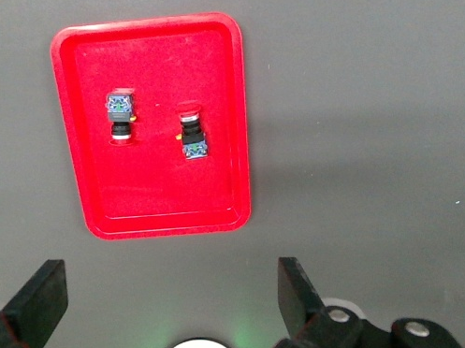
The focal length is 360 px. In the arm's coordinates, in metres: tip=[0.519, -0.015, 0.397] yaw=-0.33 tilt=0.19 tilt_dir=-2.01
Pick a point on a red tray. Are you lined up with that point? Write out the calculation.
Red tray: at (80, 103)
Where the gripper would land: (194, 118)
Error right in the picture ~ -0.171 m
Error up in the picture ~ 0.021 m
Picture right, in the arm's axes = (cos(yaw), sin(yaw)) = (cos(-0.33), sin(-0.33)) = (0.946, -0.324)
Picture up, in the arm's axes = (-sin(yaw), cos(yaw)) = (0.324, 0.946)
Move = error right * picture right + error up * picture up = -0.171 * (0.946, -0.324) + 0.021 * (0.324, 0.946) = (-0.155, 0.075) m
Target = tip + move = (0.519, -0.015) + (-0.155, 0.075) = (0.364, 0.060) m
Distance to move = sqrt((-0.155)**2 + 0.075**2) = 0.172 m
Lined up (within 0.02 m)? 0.172 >= 0.02, so no
